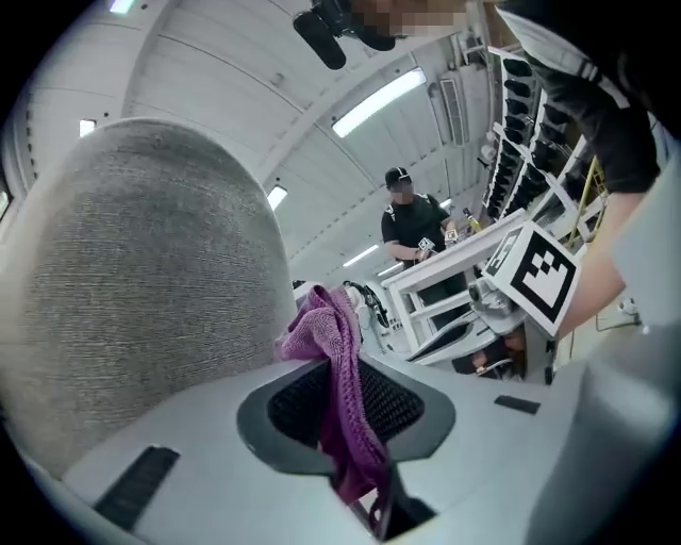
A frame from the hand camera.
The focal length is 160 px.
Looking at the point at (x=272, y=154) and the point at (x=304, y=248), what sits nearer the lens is the point at (x=272, y=154).
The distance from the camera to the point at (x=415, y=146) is 2.15 m.
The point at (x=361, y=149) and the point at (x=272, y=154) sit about 1.26 m from each other.
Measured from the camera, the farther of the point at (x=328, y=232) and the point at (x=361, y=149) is the point at (x=328, y=232).
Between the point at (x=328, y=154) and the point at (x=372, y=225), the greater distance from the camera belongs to the point at (x=372, y=225).
